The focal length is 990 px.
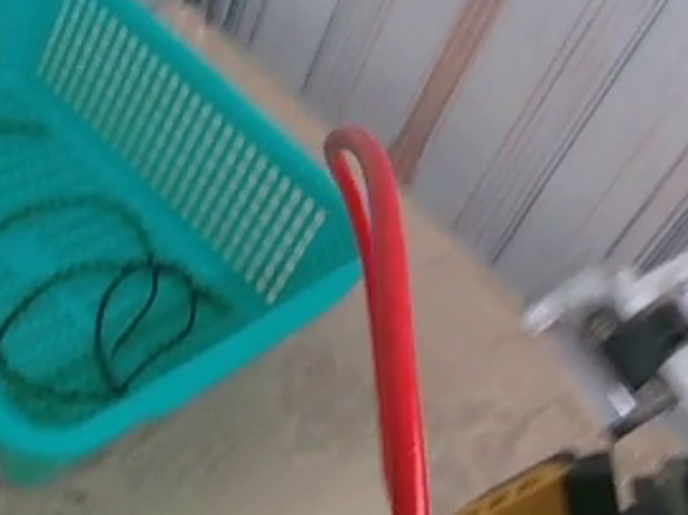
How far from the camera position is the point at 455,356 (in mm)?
700

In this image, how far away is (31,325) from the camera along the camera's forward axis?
0.590 meters

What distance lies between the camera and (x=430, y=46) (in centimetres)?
81.2

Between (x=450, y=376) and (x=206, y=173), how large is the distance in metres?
0.215

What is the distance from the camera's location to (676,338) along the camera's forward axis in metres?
0.231

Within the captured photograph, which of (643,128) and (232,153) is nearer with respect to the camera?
(232,153)

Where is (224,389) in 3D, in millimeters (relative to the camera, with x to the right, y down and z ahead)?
(-72, 80, 612)

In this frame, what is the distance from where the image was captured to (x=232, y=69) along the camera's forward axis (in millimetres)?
867

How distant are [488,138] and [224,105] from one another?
10.31 inches

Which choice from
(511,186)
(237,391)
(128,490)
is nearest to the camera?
(128,490)

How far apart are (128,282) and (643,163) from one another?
1.257 feet

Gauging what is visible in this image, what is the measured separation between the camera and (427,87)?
829mm

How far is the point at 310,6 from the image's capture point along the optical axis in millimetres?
874

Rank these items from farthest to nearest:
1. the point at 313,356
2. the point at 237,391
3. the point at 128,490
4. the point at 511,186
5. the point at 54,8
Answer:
1. the point at 511,186
2. the point at 54,8
3. the point at 313,356
4. the point at 237,391
5. the point at 128,490

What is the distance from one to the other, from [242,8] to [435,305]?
37.1 cm

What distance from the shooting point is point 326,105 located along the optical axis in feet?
2.977

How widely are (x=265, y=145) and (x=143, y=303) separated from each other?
0.124 meters

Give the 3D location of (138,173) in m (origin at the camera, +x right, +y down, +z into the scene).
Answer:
(-0.141, -0.058, 0.692)

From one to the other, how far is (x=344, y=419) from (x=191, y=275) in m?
0.136

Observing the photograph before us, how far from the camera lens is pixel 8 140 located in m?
0.683

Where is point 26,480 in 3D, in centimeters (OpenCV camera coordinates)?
(-16.1, 11.3, 51.5)

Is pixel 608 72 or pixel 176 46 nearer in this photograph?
pixel 176 46
